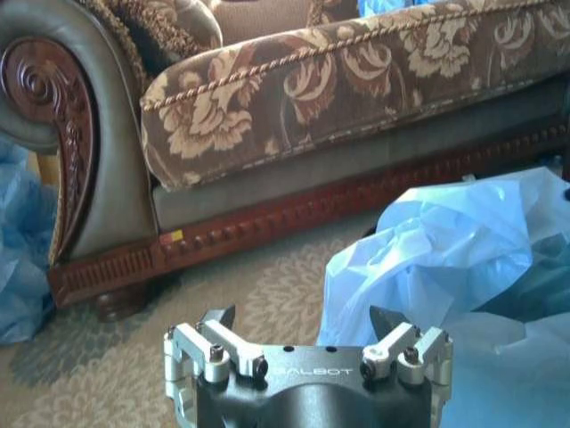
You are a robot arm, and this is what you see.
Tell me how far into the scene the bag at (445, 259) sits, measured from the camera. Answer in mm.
It's roughly 221 mm from the lens.
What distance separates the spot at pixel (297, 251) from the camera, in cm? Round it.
Close to 92 cm.
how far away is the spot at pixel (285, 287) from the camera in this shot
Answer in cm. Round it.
About 78 cm.
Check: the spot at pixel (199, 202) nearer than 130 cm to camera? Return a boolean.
true
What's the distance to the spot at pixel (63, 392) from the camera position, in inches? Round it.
Roughly 24 in from the viewpoint.
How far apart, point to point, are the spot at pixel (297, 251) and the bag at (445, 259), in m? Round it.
Roughly 0.71 m in a straight line.
